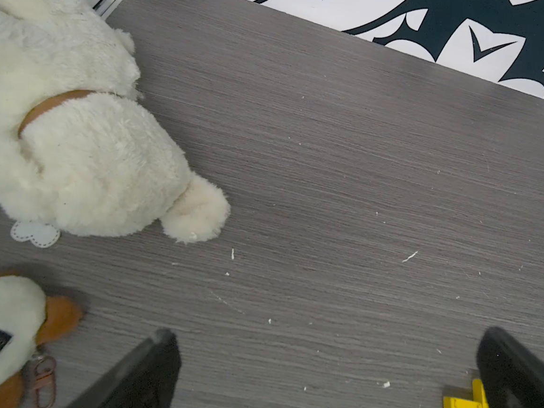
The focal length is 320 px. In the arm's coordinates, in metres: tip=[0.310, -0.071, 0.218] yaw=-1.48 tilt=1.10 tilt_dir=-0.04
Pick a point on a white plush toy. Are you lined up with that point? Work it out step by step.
White plush toy: at (74, 156)
Spot straight below the gripper: (260, 387)
Offset right in the image: about -0.149 m
Offset up in the image: about 0.119 m
Image right, in the arm's axes = (cos(yaw), sin(yaw)) = (cos(-1.48), sin(-1.48)) = (0.091, -0.996)
Image up, in the arm's axes = (-sin(yaw), cos(yaw)) = (0.996, 0.091)
Move = offset right * image right + offset up * image up = -0.149 * (0.091, -0.996) + 0.119 * (0.996, 0.091) = (0.105, 0.159) m
New position = tip + move = (0.310, -0.071) + (0.105, 0.159) = (0.415, 0.088) m
Distance to move = sqrt(0.105^2 + 0.159^2) = 0.191 m
Lined up (within 0.02 m)? 0.191 >= 0.02, so no
